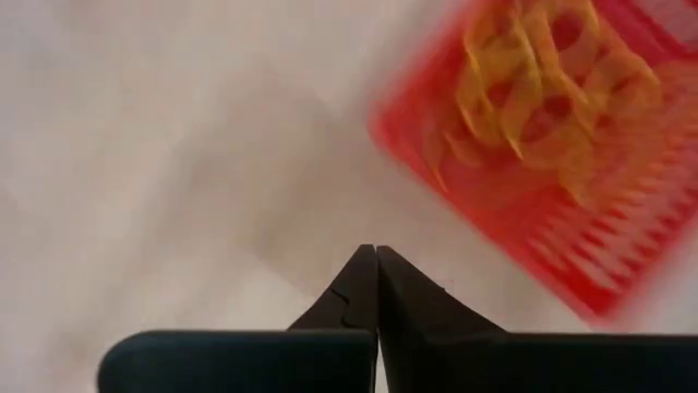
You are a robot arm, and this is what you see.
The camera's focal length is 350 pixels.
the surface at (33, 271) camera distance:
16.8cm
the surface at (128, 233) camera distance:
16.9cm
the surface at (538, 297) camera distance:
17.3cm
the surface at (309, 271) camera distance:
17.1cm
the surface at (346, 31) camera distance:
17.1cm
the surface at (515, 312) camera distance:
17.3cm
